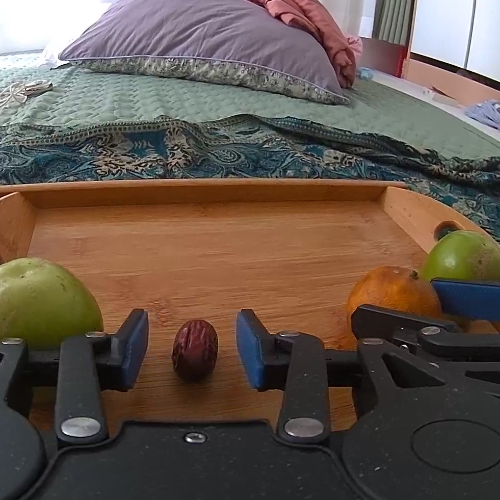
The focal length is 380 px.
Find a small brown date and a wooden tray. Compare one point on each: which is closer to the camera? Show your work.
Small brown date: pixel (195, 351), depth ≈ 15.9 cm
Wooden tray: pixel (211, 239), depth ≈ 26.1 cm
Depths: 15.9 < 26.1
Answer: small brown date
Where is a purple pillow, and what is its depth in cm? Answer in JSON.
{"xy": [211, 36], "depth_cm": 79.2}
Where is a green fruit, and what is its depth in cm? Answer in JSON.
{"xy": [33, 306], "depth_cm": 12.8}
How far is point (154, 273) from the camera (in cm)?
22.7
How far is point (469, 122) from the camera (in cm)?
85.2
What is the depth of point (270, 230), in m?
0.277
